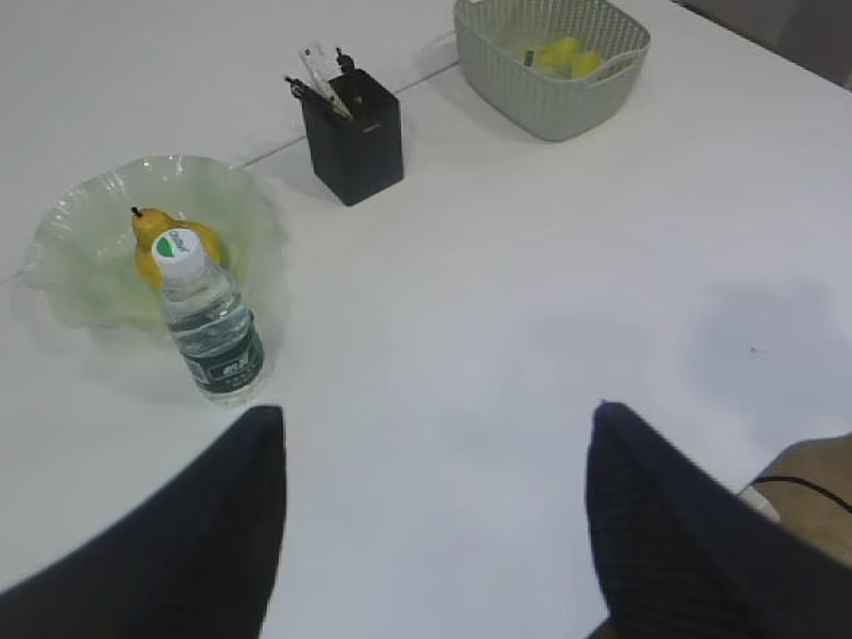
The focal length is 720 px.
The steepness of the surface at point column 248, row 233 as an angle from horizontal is 45 degrees.
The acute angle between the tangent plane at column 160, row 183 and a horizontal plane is 42 degrees.
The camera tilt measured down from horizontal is 54 degrees.
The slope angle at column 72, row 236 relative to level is 53 degrees.
